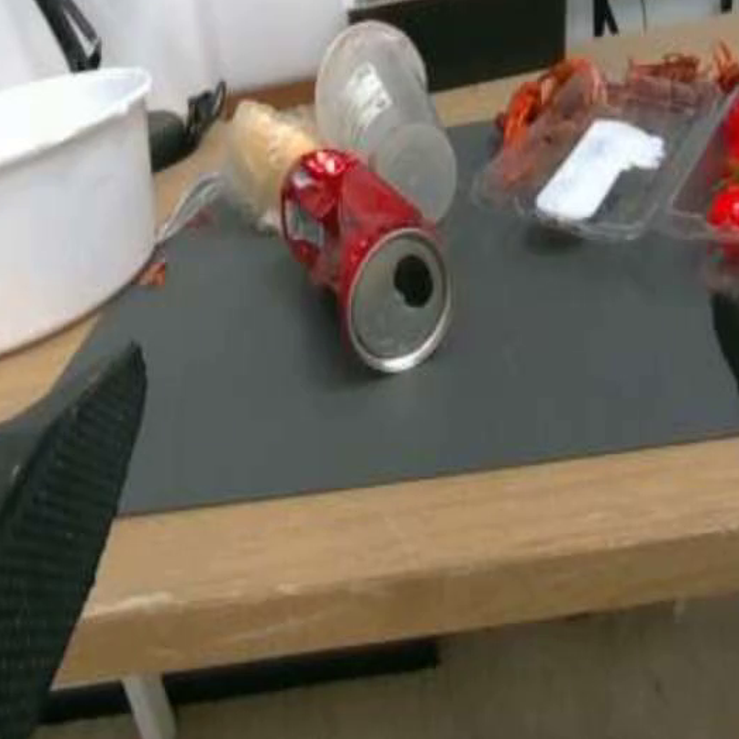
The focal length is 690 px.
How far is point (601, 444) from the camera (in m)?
0.257
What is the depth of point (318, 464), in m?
0.278
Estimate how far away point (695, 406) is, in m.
0.263
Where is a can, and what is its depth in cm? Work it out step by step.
Pixel: (356, 233)
Endpoints: (322, 284), (424, 220)
Size in pixels = √((424 − 322)² + (284 − 220)²) = 120 px
Real size ≈ 5.9 cm
Depth = focal length × real size / size in pixels = 690 × 5.9 / 120 = 33.9 cm
